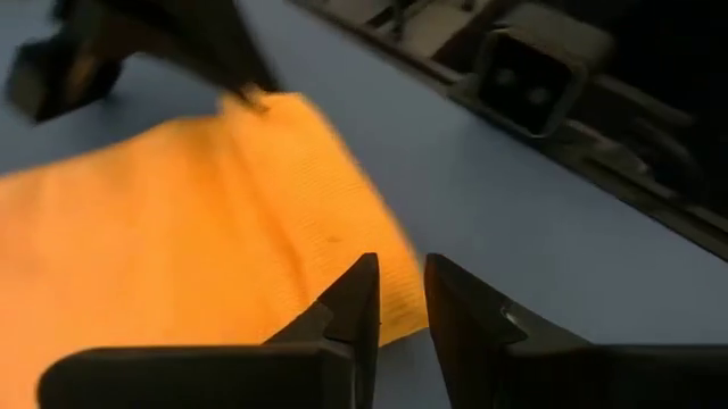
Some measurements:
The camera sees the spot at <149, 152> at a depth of 21 cm.
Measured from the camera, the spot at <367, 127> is 22 cm away.
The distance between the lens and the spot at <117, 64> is 21 cm.
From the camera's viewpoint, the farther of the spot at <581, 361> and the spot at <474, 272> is the spot at <474, 272>.
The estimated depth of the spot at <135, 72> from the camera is 25 cm.
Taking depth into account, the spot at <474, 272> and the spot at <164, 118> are 21 cm apart.
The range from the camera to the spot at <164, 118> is 23 cm.
